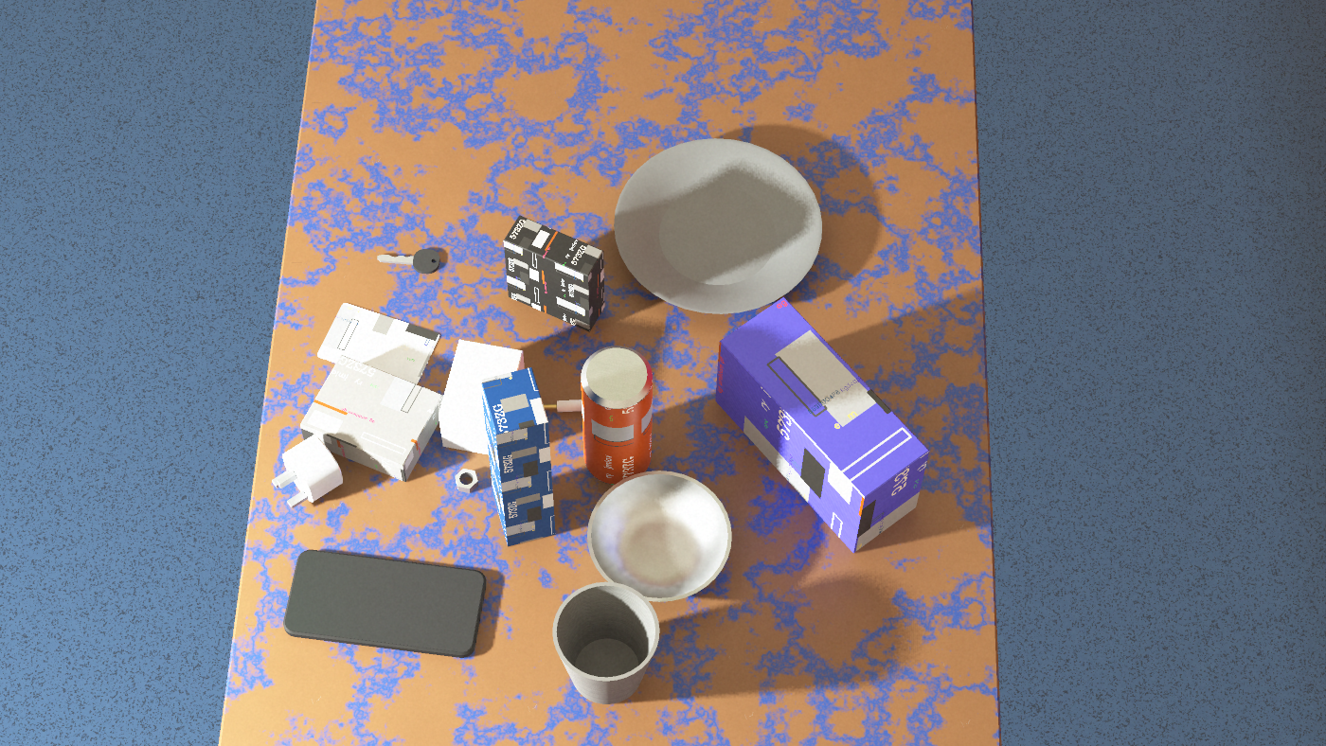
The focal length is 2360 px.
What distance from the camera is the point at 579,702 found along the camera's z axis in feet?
5.759

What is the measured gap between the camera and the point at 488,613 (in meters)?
1.789

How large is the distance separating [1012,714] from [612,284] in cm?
94.2

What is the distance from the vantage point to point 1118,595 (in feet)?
8.882

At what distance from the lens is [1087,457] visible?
2794mm

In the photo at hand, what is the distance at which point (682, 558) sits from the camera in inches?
71.24

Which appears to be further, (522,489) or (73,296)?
(73,296)

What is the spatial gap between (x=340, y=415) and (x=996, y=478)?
3.751 ft

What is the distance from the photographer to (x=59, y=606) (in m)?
2.685

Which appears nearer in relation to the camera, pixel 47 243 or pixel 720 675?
pixel 720 675

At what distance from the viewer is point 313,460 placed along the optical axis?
71.03 inches

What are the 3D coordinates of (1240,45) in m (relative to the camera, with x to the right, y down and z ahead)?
(0.757, -0.429, 3.092)

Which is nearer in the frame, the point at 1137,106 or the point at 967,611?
the point at 967,611

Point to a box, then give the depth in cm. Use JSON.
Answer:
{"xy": [554, 273], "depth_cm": 185.5}

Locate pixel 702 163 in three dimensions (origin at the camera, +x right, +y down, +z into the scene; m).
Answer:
(0.033, -0.176, 1.977)

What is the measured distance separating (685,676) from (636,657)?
0.039 metres

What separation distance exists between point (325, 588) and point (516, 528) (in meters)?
0.152

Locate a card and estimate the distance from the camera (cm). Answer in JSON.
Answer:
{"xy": [379, 343], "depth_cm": 190.2}

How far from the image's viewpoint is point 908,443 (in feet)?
5.757
